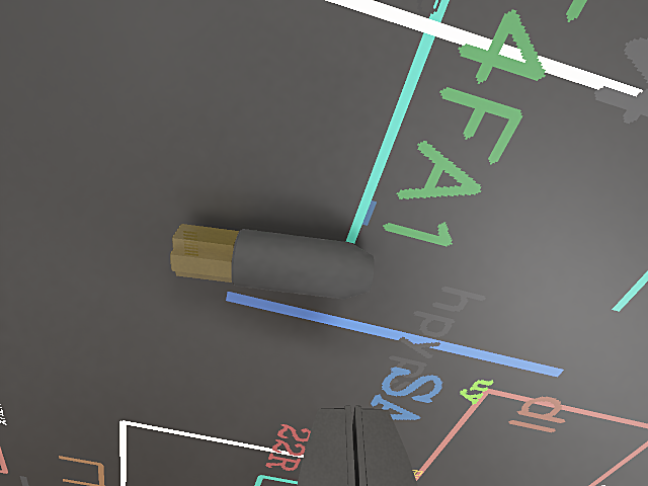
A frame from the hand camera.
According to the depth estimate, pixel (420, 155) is 9 centimetres from the camera.
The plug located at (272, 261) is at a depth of 10 centimetres.
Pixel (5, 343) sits 14 centimetres from the camera.
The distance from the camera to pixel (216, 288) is 12 centimetres.
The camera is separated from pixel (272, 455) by 17 centimetres.
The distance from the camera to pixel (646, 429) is 15 centimetres.
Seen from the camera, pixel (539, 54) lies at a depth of 8 centimetres.
